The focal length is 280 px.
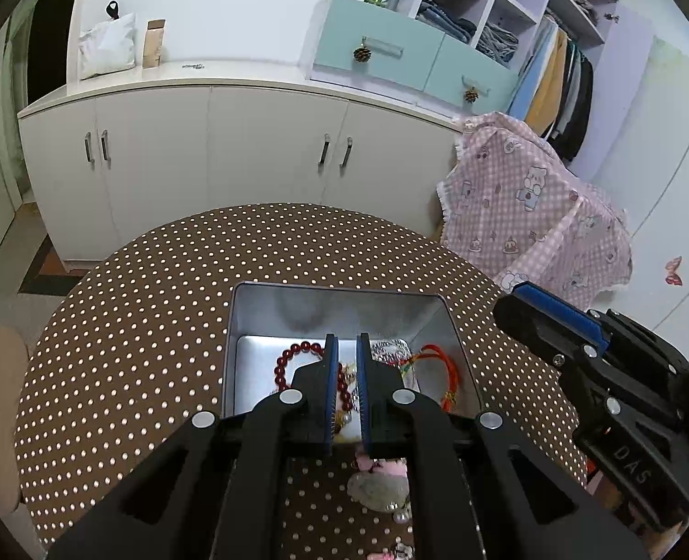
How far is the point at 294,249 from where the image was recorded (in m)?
0.280

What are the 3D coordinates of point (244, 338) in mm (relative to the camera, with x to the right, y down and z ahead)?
(-74, 44, 200)

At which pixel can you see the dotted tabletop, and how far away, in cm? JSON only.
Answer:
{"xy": [139, 332], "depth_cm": 17.4}

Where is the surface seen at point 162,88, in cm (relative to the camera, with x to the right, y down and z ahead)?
(-46.9, -48.6, 48.8)

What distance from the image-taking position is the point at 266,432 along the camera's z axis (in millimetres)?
64

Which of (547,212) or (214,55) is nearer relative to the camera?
(547,212)

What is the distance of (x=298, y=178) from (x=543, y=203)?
2.316 ft

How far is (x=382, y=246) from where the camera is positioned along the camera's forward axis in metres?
0.320

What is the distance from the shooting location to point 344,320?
197mm

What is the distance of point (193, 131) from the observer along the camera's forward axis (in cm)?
61.0

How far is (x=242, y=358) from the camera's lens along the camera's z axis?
18.9 cm

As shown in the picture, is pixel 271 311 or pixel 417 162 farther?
pixel 417 162

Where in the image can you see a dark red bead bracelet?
(295, 355)

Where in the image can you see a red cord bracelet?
(441,364)

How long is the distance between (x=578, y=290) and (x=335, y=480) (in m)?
1.091

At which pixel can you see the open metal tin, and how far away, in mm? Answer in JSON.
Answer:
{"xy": [254, 309], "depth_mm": 177}

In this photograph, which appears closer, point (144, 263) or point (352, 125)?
point (144, 263)

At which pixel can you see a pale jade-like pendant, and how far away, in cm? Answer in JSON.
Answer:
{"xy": [377, 490], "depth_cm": 14.7}

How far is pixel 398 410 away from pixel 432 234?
1116 millimetres

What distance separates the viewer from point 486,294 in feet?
1.036

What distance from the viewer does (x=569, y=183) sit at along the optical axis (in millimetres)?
526

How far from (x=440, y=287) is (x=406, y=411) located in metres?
0.247
